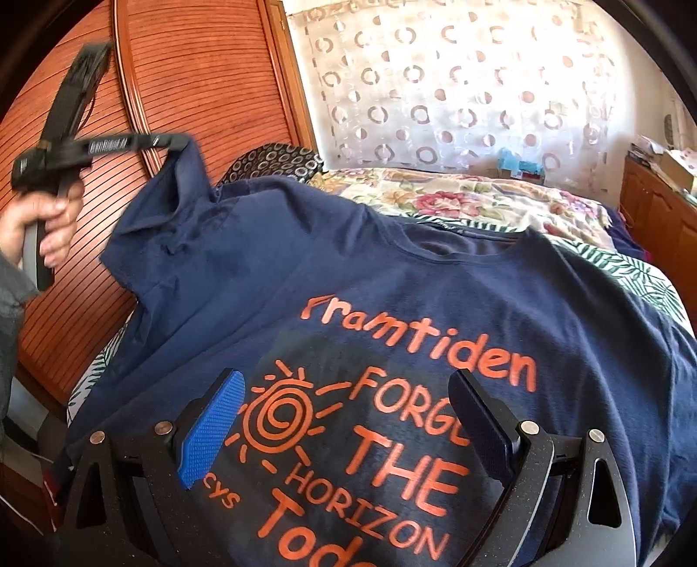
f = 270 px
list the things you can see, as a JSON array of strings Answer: ["T-shirt", "hand-held gripper", "hand", "bed", "leaf-print sheet", "floral fabric", "curtain", "wooden panels", "wooden cabinet", "gripper jaws"]
Can you tell how far the spot at pixel x=282, y=206 is from the camera in mm? Answer: around 322 millimeters
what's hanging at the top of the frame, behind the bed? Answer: It's a pale, sheer curtain with a pattern of rings.
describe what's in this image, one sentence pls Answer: A navy T-shirt with orange lettering and a sun design is held up over a bed by a black hand-held gripper at the left, with the camera's own gripper jaws in the foreground.
How much further away from here is the spot at pixel x=199, y=285 than the spot at pixel x=359, y=482 in mm? Answer: around 136 millimeters
Along the viewing direction, how far away is the navy T-shirt near x=392, y=279 in mm? Answer: around 261 millimeters
